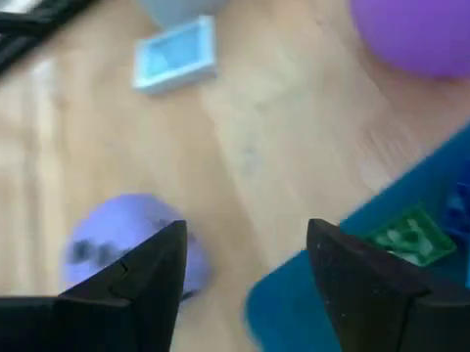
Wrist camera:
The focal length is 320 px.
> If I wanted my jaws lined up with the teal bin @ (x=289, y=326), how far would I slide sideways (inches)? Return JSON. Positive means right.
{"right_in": 1.4}
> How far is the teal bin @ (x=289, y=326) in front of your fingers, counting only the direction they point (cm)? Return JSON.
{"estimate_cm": 5.3}
